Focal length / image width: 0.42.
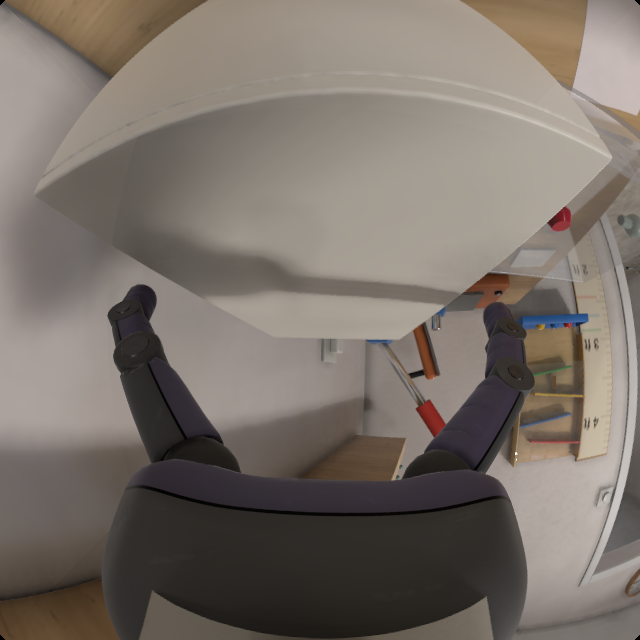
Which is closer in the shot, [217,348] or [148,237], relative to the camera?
[148,237]

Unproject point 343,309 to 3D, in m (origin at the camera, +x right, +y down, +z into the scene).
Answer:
(0.014, -0.006, 0.161)

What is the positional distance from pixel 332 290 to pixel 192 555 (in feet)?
0.372

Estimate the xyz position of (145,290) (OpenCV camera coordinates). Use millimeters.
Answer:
(-87, -15, 116)

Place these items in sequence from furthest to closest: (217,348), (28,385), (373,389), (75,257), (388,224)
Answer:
1. (373,389)
2. (217,348)
3. (75,257)
4. (28,385)
5. (388,224)

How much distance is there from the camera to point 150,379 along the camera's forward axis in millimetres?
67

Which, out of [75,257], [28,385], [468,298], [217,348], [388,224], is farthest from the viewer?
[468,298]

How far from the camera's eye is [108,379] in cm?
16.8

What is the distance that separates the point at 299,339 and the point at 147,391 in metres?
0.437

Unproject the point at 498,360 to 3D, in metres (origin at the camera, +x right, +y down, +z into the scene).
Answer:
(0.065, 0.015, 0.083)

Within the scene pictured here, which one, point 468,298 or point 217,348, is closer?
point 217,348

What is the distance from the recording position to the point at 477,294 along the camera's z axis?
58.5 centimetres

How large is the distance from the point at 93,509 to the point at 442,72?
30.0cm

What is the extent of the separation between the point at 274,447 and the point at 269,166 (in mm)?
425

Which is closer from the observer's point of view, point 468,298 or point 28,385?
point 28,385

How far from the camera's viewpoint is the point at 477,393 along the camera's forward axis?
0.243 feet

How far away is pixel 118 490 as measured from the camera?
15.4 centimetres

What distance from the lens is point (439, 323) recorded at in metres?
0.378

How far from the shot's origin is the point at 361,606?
0.063 ft

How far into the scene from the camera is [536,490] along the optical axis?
637 mm

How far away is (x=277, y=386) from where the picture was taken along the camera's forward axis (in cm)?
41.9

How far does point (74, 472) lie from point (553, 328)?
114.0 cm

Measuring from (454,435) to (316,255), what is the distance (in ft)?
0.226
